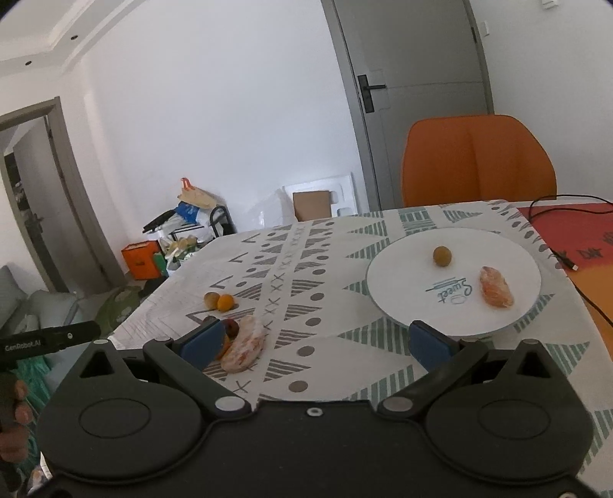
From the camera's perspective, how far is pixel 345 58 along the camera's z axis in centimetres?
138.1

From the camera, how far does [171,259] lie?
72.55 inches

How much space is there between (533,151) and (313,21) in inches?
57.03

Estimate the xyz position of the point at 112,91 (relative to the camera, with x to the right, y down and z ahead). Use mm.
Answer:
(-1748, -1400, 1703)

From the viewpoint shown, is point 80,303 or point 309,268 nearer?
point 309,268

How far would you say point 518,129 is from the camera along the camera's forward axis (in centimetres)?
62.6

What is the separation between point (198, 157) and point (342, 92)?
1114 mm

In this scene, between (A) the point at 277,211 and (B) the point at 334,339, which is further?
(A) the point at 277,211

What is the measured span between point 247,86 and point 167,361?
6.297 ft

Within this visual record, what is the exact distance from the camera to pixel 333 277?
0.406m

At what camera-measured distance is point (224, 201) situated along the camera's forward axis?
202.5 cm

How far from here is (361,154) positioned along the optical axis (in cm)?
166.8

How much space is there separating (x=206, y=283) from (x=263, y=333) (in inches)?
8.31

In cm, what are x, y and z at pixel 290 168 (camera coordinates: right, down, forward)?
(-15.6, -56.0, 181.2)

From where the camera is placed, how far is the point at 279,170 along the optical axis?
183.2 centimetres

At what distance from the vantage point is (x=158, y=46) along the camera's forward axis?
1.484 metres

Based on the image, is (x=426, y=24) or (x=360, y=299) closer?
(x=360, y=299)

